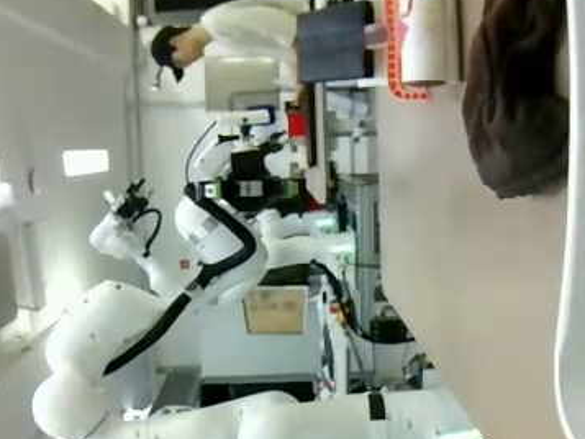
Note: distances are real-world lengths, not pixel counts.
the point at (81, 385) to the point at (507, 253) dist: 63.9 cm
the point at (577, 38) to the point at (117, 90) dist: 524.6 cm
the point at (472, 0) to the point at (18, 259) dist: 321.8 cm
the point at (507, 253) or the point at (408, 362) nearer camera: the point at (507, 253)
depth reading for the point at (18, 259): 319.1 cm
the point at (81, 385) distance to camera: 82.0 cm
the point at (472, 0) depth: 51.0 cm
